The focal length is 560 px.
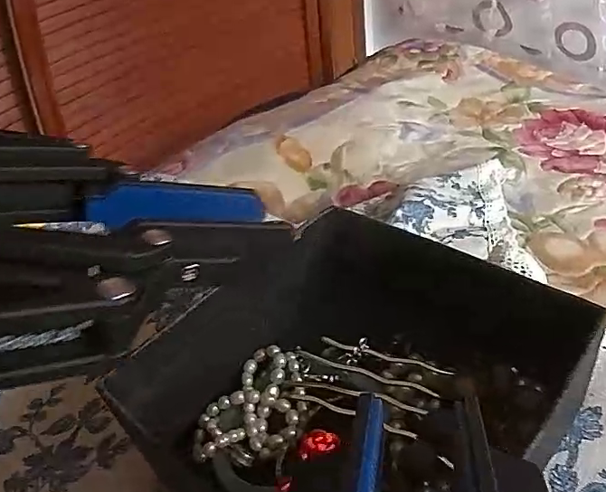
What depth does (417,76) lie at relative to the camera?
1201 millimetres

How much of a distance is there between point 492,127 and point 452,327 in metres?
0.932

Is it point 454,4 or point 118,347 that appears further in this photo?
point 454,4

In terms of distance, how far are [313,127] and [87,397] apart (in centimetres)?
80.1

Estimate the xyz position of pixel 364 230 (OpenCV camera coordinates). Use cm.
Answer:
(2.5, -0.6, 22.8)

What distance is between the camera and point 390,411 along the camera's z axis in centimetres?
19.4

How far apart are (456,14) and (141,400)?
2130mm

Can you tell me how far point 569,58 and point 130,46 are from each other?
5.068 feet

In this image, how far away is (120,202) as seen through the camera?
0.546 ft

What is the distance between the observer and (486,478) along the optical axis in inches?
3.31

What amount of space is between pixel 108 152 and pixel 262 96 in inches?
16.19

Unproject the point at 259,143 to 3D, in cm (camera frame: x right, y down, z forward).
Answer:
(-7.6, -17.1, 92.5)

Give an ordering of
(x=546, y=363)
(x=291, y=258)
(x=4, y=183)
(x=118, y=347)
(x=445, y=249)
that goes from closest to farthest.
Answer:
(x=118, y=347)
(x=4, y=183)
(x=546, y=363)
(x=445, y=249)
(x=291, y=258)

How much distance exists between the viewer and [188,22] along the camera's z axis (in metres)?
1.026

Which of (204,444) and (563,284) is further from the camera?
(563,284)

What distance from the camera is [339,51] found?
1401 mm

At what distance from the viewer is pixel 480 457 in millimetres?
90

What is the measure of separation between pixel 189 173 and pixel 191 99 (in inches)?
11.53

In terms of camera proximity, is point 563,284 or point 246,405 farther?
point 563,284

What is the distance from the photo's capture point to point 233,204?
0.184 metres

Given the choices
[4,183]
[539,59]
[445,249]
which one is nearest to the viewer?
[4,183]

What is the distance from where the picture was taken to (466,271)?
199mm

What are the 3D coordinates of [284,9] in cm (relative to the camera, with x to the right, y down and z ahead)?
(-6.1, -54.0, 120.5)
